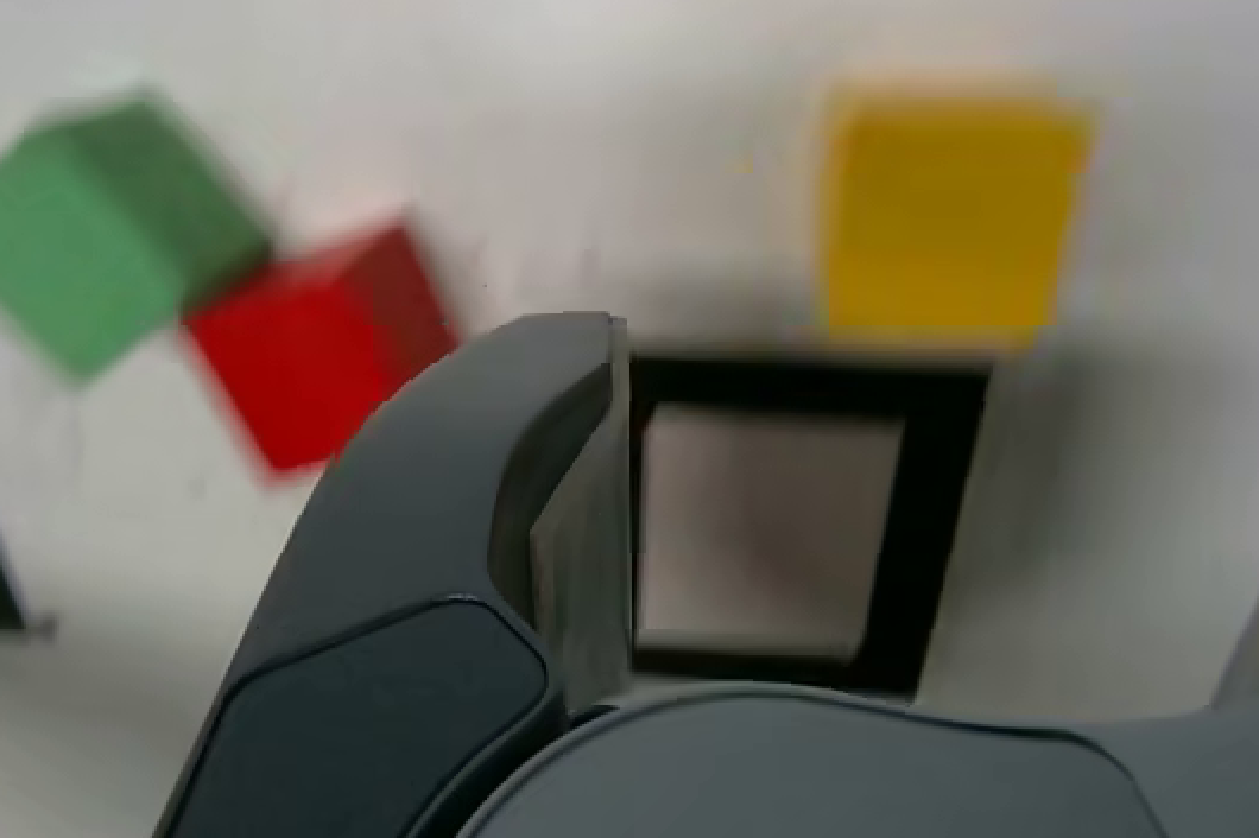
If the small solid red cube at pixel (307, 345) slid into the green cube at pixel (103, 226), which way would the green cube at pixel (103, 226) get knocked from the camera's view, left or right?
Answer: Left
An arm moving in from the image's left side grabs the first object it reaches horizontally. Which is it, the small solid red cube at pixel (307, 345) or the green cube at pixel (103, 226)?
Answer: The green cube
